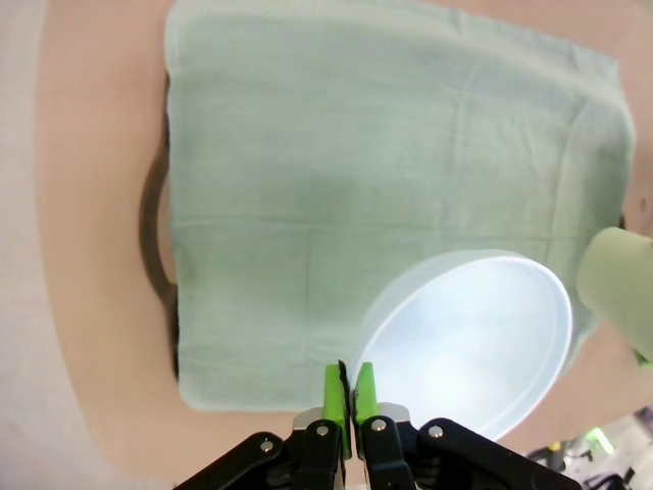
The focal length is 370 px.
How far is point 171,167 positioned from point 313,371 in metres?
0.195

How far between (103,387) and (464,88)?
38.9cm

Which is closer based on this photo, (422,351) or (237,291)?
(422,351)

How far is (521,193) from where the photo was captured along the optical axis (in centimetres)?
29.0

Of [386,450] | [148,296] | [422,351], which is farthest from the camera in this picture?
[148,296]

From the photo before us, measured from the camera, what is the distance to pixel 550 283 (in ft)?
0.483

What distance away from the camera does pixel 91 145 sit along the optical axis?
213 millimetres

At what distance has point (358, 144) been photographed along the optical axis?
257 millimetres

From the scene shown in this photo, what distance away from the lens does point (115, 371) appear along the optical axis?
0.269 meters

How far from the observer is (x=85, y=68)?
0.636 ft

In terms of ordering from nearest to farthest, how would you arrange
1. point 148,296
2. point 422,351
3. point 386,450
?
point 386,450 < point 422,351 < point 148,296

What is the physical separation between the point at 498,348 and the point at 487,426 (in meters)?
0.047

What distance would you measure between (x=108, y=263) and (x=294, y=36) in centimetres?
21.0

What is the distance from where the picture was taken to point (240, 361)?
279 mm

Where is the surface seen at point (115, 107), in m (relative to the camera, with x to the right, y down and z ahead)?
(-0.139, -0.098, 0.210)

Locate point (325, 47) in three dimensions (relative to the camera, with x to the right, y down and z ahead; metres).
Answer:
(0.003, -0.143, 0.231)

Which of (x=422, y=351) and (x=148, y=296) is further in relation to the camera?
(x=148, y=296)

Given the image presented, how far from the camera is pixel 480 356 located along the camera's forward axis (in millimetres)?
174

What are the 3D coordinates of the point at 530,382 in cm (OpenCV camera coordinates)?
(11.4, 7.1, 17.3)

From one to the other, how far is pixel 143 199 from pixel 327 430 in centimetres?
20.5

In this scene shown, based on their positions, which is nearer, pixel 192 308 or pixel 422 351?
pixel 422 351

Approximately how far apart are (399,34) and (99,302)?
29.8 cm

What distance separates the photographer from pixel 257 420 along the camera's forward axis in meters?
0.323
